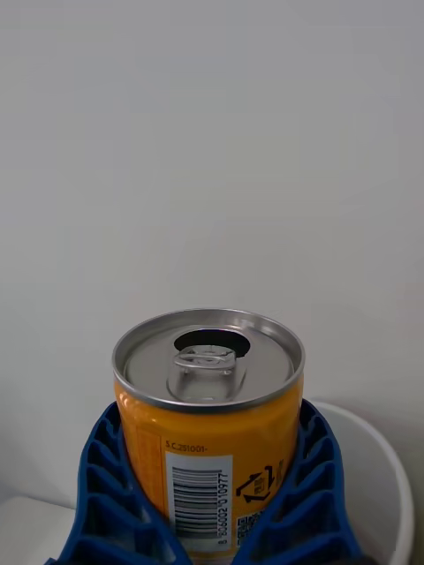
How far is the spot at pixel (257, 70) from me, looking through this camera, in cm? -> 24cm
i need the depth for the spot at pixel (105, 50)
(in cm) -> 29cm
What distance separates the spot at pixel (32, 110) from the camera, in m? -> 0.33m
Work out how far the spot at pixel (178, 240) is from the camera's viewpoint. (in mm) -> 307mm
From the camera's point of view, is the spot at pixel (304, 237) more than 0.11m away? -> yep
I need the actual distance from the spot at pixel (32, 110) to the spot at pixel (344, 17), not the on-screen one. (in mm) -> 278mm
